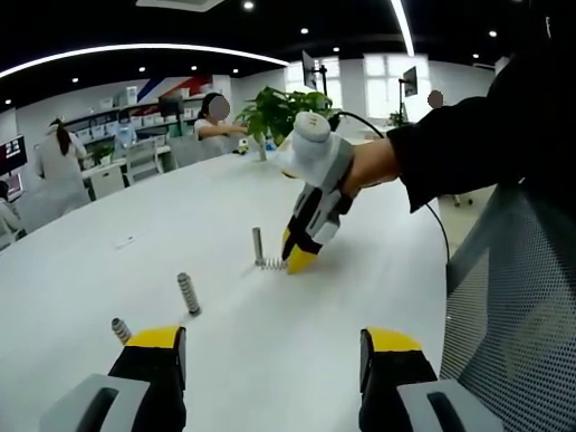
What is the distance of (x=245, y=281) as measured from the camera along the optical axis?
312 mm

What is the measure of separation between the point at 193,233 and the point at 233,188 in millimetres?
307

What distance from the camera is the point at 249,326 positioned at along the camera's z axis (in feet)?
0.78

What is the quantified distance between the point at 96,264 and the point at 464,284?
2.094 feet

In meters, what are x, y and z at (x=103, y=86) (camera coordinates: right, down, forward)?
(-4.095, -2.968, 3.475)

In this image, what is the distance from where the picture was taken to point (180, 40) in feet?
10.61

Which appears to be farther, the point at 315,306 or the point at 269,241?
the point at 269,241

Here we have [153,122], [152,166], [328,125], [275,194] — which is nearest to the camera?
[328,125]

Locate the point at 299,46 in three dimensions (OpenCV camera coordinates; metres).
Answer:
(0.304, -3.844, 4.347)

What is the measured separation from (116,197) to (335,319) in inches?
38.61

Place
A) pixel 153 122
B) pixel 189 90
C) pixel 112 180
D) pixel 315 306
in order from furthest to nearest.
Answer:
pixel 189 90 > pixel 153 122 > pixel 112 180 > pixel 315 306

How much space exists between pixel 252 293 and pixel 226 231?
7.72 inches

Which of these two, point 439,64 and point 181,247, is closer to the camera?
point 181,247

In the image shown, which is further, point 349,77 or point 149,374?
point 349,77

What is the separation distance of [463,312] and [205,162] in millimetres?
1324

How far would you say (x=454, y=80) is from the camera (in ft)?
11.43

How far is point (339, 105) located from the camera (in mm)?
5244

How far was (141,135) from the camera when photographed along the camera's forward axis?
4429mm

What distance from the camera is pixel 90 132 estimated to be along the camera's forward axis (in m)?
3.47

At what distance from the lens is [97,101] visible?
3.50m

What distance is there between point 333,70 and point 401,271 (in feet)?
19.84

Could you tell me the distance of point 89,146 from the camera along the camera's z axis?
3.50 meters

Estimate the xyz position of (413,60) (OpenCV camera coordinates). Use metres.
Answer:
(2.812, -3.443, 3.852)
